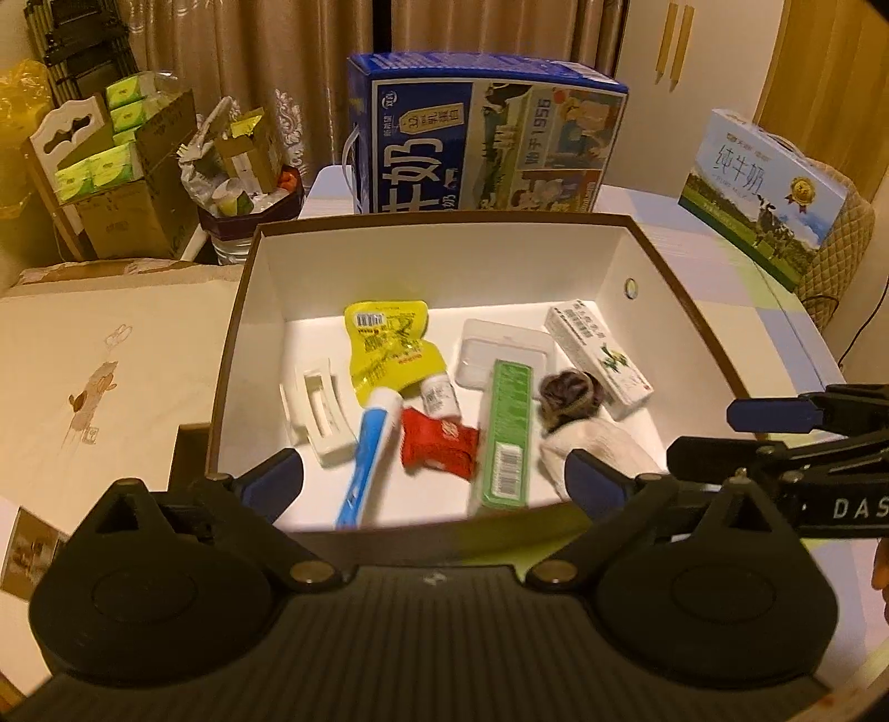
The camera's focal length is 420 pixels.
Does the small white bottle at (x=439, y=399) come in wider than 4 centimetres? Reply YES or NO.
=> NO
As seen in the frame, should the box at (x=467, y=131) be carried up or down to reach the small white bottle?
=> down
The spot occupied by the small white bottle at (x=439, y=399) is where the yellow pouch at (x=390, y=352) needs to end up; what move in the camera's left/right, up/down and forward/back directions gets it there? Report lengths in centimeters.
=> right: 4.3; down: 3.7; back: 3.4
